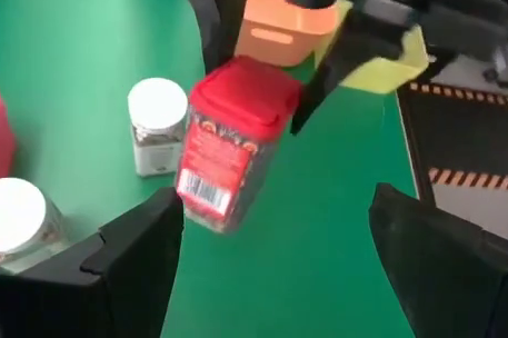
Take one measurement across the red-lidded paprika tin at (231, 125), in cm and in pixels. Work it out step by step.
True size ≈ 10.0 cm
Edge pixels: (191, 218), (260, 62)
Size in the image = sqrt((260 - 191)^2 + (218 - 62)^2) = 171 px
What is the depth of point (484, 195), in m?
1.50
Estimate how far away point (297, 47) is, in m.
0.42
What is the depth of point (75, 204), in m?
0.33
